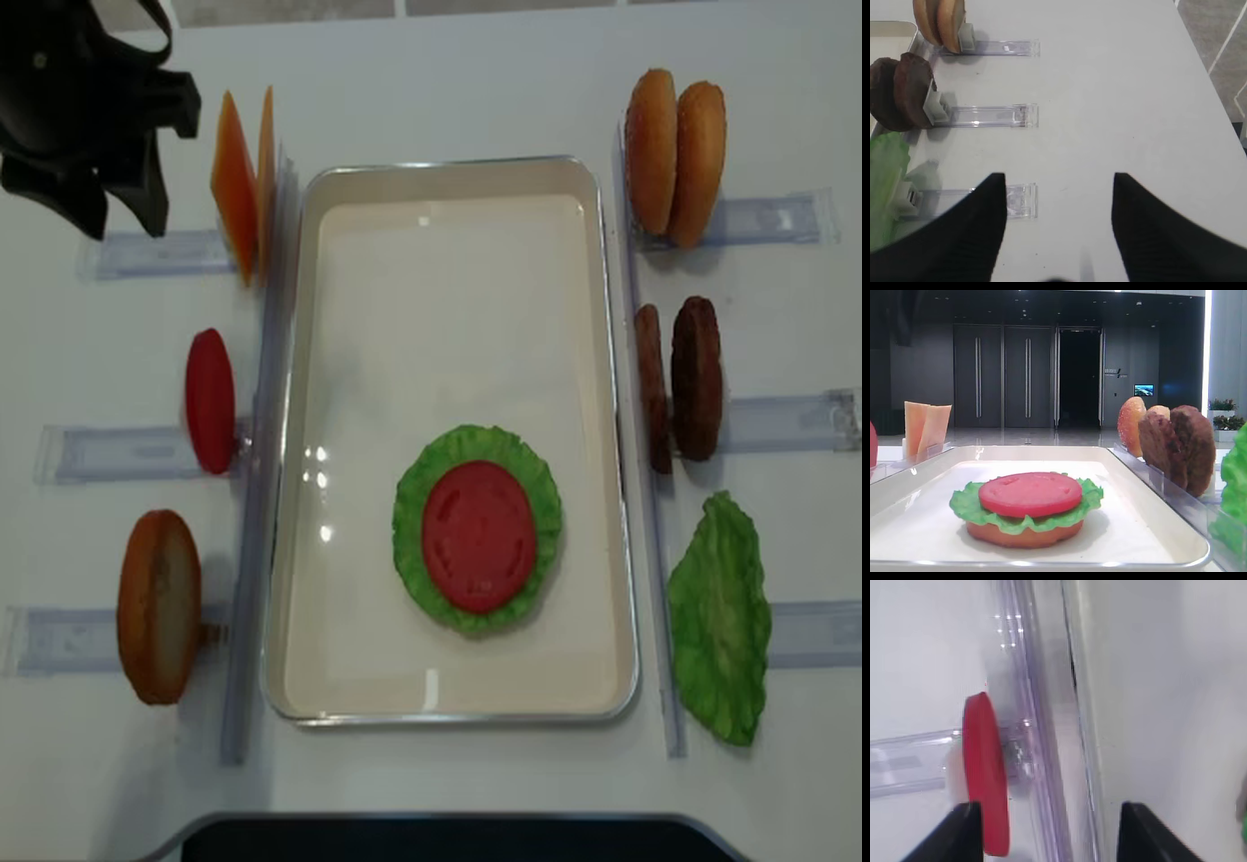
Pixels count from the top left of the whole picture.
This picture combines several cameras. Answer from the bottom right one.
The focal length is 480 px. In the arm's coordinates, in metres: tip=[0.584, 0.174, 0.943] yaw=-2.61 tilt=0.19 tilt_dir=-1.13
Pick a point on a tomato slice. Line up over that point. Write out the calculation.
Tomato slice: at (984, 773)
Going straight down, the gripper lands at: (1042, 709)
Error right in the picture ≈ -0.026 m
Error up in the picture ≈ -0.013 m
Picture right, in the arm's axes = (cos(yaw), sin(yaw)) = (cos(-2.61), sin(-2.61)) = (-0.862, -0.507)
Picture up, in the arm's axes = (-sin(yaw), cos(yaw)) = (0.507, -0.862)
Move = error right × picture right + error up × picture up = -0.026 × (-0.862, -0.507) + (-0.013) × (0.507, -0.862) = (0.016, 0.024) m
Goal = tip + move = (0.584, 0.174) + (0.016, 0.024) = (0.600, 0.198) m
Length of the move = √(0.016² + 0.024²) = 0.029 m
Lined up to begin with (within 0.02 m)? 0.029 ≥ 0.02, so no
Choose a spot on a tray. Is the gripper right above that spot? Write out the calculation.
Tray: at (1176, 644)
Going straight down, the gripper lands at: (1042, 709)
Error right in the picture ≈ 0.074 m
Error up in the picture ≈ 0.038 m
Picture right, in the arm's axes = (cos(yaw), sin(yaw)) = (cos(-2.61), sin(-2.61)) = (-0.862, -0.507)
Picture up, in the arm's axes = (-sin(yaw), cos(yaw)) = (0.507, -0.862)
Move = error right × picture right + error up × picture up = 0.074 × (-0.862, -0.507) + 0.038 × (0.507, -0.862) = (-0.045, -0.070) m
Goal = tip + move = (0.584, 0.174) + (-0.045, -0.070) = (0.539, 0.104) m
Length of the move = √((-0.045)² + (-0.070)²) = 0.083 m
Lined up (within 0.02 m)? 0.083 ≥ 0.02, so no
